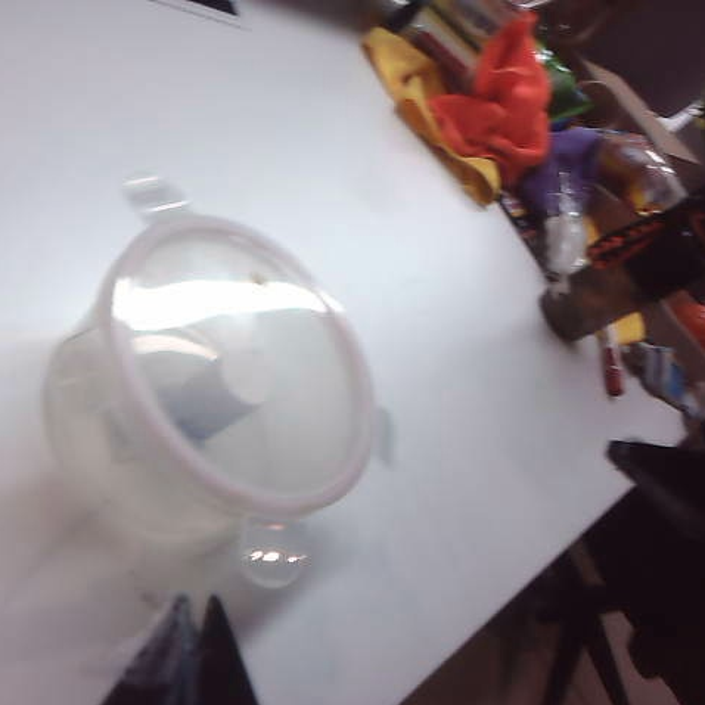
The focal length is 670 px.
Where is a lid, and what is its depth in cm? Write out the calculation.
Pixel: (244, 369)
Edge pixels: (126, 252), (354, 480)
Size in pixels = √((354 - 126)² + (480 - 252)²) = 322 px
Physical size ≈ 14.9 cm
Depth = focal length × physical size / size in pixels = 670 × 14.9 / 322 = 31.0 cm
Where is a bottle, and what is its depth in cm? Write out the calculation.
Pixel: (651, 258)
Edge pixels: (621, 229), (657, 300)
Size in pixels = √((657 - 621)² + (300 - 229)²) = 80 px
Physical size ≈ 8.5 cm
Depth = focal length × physical size / size in pixels = 670 × 8.5 / 80 = 71.2 cm
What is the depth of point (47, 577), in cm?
29.1
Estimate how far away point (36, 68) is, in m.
0.429
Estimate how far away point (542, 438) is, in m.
0.635
